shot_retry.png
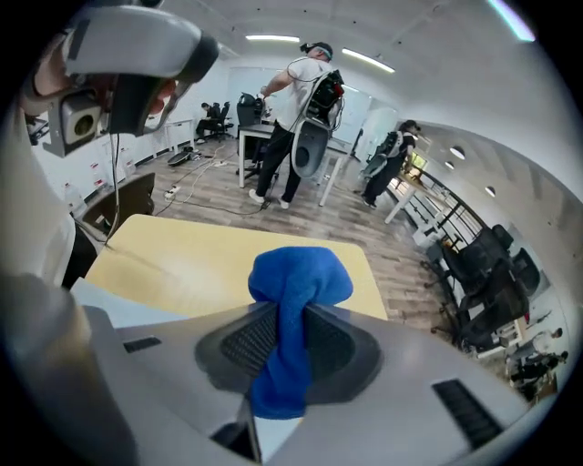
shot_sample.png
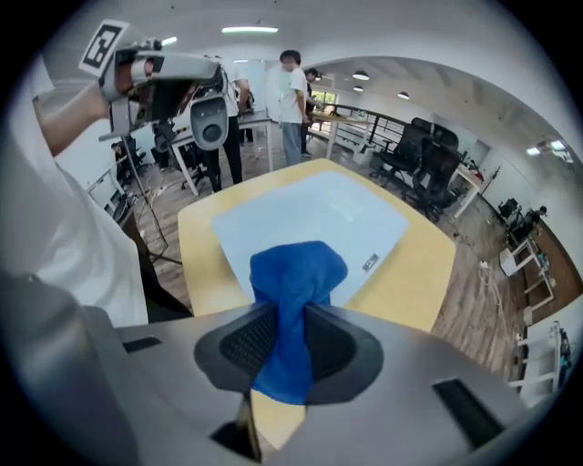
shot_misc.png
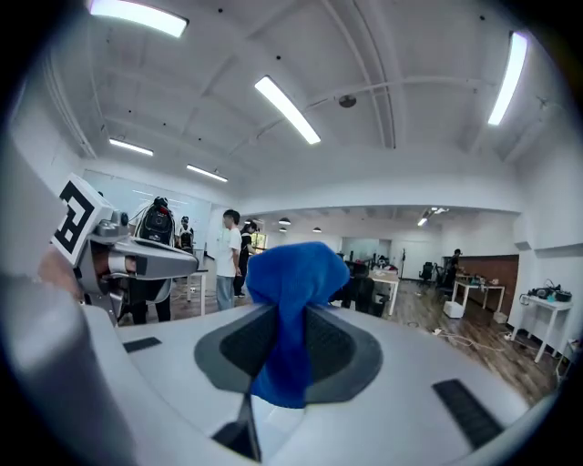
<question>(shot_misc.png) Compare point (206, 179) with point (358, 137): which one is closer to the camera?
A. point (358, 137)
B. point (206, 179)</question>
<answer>A. point (358, 137)</answer>
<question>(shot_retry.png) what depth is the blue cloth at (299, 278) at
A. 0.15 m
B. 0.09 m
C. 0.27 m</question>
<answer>B. 0.09 m</answer>
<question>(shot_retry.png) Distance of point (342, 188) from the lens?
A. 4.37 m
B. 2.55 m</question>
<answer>B. 2.55 m</answer>
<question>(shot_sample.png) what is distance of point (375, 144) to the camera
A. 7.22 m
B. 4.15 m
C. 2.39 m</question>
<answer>C. 2.39 m</answer>
